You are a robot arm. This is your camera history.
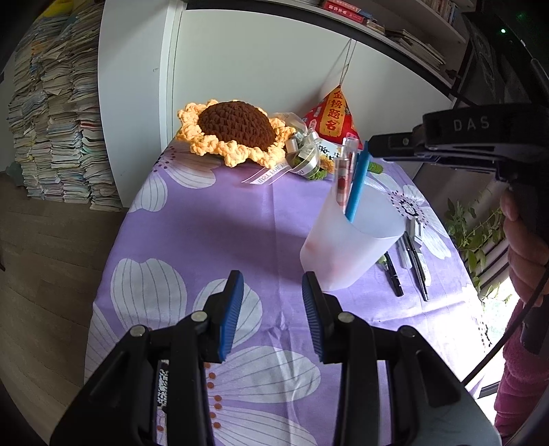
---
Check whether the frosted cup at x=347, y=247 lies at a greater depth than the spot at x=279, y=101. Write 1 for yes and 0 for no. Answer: 0
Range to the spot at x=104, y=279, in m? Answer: Around 0.155 m
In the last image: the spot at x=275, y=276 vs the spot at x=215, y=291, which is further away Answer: The spot at x=275, y=276
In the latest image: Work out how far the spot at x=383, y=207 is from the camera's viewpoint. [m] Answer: Around 0.189 m
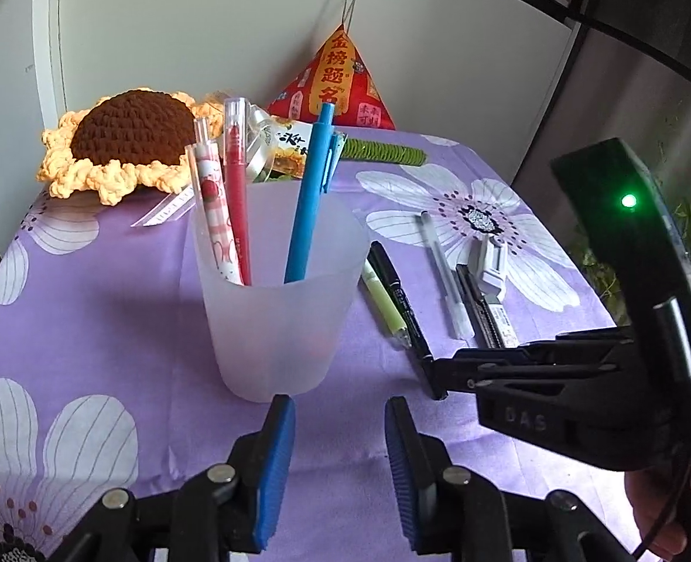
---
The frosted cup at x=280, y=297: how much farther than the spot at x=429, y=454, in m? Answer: Around 0.040 m
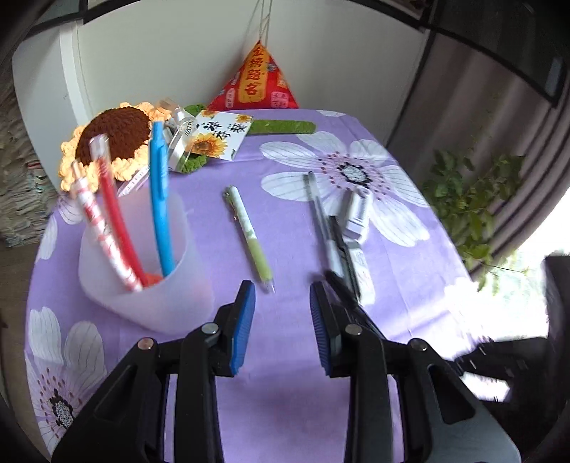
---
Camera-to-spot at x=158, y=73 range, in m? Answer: Around 0.383 m
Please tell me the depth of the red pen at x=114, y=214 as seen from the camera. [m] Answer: Around 0.102 m
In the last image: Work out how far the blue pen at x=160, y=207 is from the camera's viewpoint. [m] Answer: Around 0.109 m
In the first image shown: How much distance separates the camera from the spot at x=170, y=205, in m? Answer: Around 0.244 m
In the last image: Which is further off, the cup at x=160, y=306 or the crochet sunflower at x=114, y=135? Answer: The crochet sunflower
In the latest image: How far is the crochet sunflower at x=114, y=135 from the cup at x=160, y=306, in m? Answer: Around 0.250 m
